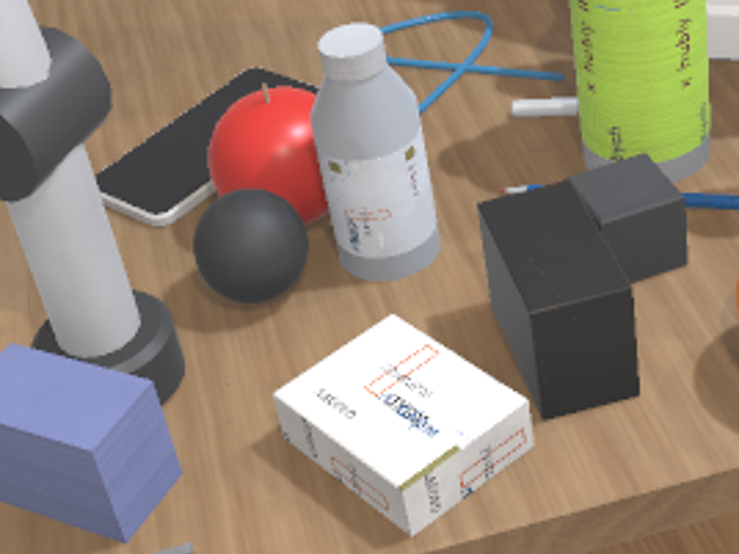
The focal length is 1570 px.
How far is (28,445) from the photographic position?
2.145 feet

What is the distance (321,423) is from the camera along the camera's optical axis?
66.4 cm

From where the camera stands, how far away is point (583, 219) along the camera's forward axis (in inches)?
27.16

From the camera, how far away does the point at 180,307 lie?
789 millimetres

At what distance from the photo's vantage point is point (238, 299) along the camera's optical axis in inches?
29.99

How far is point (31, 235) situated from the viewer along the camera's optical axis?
0.673m

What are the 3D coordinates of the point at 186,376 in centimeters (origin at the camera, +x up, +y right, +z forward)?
(-4.7, -8.7, 74.6)

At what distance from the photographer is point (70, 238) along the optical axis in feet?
2.208

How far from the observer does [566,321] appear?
2.141 ft

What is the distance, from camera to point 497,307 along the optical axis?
730mm
